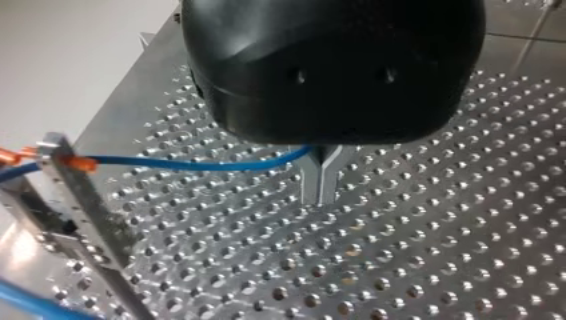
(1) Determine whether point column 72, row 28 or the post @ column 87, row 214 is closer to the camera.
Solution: the post @ column 87, row 214
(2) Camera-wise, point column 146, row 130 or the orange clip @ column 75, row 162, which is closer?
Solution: the orange clip @ column 75, row 162
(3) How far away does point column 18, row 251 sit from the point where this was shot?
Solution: 0.269 m
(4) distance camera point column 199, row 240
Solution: 0.273 m
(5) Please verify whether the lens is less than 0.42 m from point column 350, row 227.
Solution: yes
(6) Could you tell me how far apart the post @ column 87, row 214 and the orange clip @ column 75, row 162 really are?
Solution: 0.021 m
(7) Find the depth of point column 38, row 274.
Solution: 0.259 m
